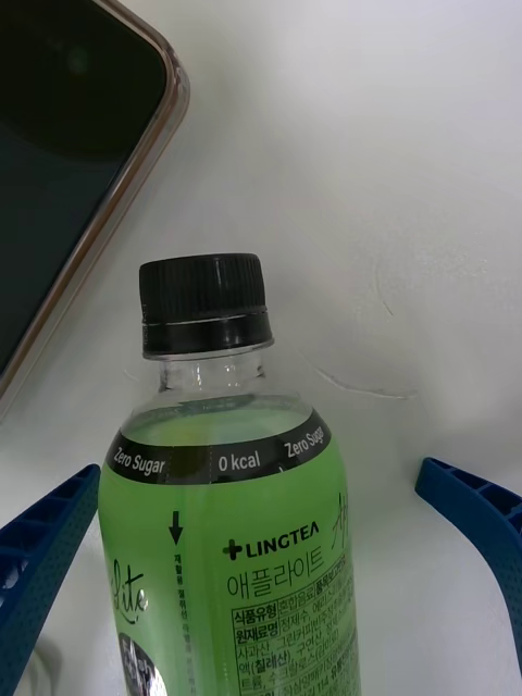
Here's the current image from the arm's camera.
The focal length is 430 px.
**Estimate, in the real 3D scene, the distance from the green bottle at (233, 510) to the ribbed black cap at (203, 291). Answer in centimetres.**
4.5 centimeters

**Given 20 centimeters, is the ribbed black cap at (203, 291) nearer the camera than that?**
yes

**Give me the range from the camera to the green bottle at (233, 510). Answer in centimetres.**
8.2 centimeters

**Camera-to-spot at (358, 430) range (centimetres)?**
13.8 centimeters

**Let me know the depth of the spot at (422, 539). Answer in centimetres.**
14.0 centimeters

